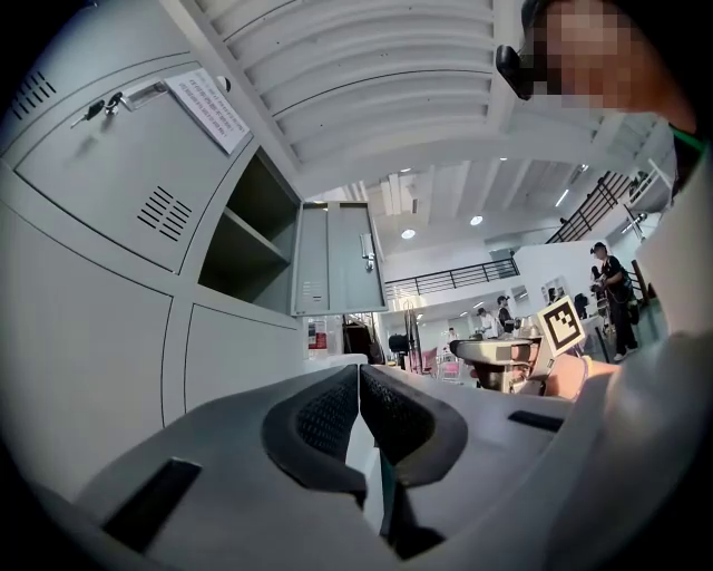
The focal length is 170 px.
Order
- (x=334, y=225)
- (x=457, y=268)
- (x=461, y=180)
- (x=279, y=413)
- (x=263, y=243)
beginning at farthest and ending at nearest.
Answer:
(x=457, y=268)
(x=461, y=180)
(x=334, y=225)
(x=263, y=243)
(x=279, y=413)

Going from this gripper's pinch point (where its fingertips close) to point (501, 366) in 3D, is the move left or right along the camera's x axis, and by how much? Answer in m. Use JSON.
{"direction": "right", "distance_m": 0.213}

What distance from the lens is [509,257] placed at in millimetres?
5638

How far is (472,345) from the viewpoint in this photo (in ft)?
0.676

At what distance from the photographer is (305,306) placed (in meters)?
0.437

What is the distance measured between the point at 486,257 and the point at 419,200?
3.783 meters

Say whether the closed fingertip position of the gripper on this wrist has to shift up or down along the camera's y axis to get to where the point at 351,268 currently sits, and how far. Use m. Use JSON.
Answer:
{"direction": "up", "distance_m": 0.100}

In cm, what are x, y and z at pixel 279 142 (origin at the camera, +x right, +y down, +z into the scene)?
(-60.6, -111.0, 101.8)

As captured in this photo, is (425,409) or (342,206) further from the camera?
(342,206)

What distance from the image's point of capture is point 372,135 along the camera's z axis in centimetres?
119.1

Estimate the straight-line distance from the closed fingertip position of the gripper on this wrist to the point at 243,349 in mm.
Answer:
253

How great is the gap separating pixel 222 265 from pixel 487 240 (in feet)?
26.793

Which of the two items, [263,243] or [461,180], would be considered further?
[461,180]

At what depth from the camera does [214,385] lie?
177 mm

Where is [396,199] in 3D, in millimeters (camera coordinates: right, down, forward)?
(1204, -2590, 4755)

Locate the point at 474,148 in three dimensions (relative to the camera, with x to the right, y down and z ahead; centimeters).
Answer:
(101.7, -117.0, 104.5)

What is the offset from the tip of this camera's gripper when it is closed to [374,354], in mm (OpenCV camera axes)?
(216, 808, 1856)

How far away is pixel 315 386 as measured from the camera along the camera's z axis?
0.077m

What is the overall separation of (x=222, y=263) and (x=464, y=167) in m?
5.580

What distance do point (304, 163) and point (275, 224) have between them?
1.154m

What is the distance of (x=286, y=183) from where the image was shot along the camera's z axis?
489 millimetres

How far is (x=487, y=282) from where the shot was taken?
5728 millimetres

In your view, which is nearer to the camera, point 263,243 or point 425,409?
point 425,409

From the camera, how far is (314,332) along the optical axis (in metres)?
0.537

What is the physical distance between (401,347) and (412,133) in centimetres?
189.1

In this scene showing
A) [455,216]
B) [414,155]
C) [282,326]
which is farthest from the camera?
[455,216]

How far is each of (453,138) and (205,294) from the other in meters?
1.748
